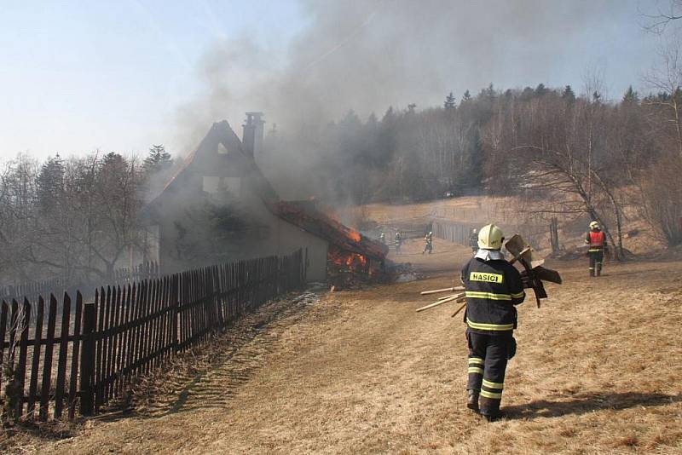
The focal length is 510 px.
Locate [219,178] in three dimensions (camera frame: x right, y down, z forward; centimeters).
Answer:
(-541, -218, 2273)

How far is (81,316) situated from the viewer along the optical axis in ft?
20.7

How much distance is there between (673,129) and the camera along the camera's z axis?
23.1m

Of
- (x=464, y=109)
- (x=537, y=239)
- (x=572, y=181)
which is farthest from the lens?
(x=464, y=109)

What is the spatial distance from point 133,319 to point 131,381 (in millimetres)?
835

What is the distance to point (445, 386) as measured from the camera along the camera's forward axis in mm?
6129

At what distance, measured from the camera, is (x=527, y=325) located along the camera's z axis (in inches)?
358

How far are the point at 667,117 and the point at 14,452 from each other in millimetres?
25626

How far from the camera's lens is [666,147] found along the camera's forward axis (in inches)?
971

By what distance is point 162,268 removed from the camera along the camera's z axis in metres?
20.5

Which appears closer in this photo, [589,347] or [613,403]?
[613,403]

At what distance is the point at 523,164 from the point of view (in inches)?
933

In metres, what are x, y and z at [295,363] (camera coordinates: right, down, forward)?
(-0.77, 2.29, 8.60)

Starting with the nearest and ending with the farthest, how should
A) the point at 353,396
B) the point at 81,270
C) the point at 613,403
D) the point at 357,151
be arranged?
the point at 613,403 < the point at 353,396 < the point at 81,270 < the point at 357,151

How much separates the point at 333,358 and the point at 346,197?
34.5 metres

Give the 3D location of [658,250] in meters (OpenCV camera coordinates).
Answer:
(14.23, 1.05, 22.86)

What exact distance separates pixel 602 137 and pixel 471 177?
1500 inches

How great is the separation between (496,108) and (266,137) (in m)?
36.8

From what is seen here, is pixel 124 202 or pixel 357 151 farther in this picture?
pixel 357 151

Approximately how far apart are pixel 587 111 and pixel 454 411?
21.3 meters

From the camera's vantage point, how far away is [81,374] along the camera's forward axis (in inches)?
241

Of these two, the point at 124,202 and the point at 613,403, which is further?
the point at 124,202

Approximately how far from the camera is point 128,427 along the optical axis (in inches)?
227
